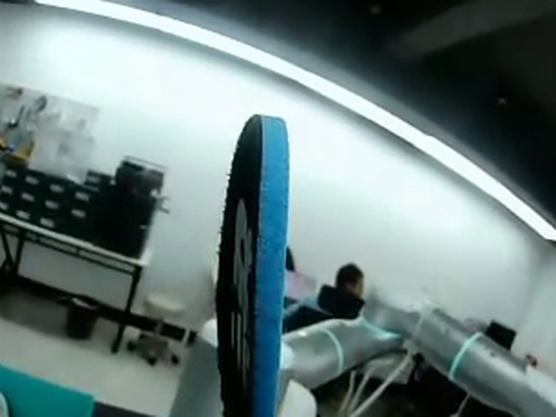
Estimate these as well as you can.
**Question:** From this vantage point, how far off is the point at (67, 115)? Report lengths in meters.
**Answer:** 2.762

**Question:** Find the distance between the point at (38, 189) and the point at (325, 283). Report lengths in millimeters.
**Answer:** 2539

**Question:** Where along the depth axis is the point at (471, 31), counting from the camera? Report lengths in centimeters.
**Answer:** 206.3

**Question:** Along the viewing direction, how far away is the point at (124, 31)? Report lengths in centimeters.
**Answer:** 288.8

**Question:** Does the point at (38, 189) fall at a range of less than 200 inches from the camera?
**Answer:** Yes

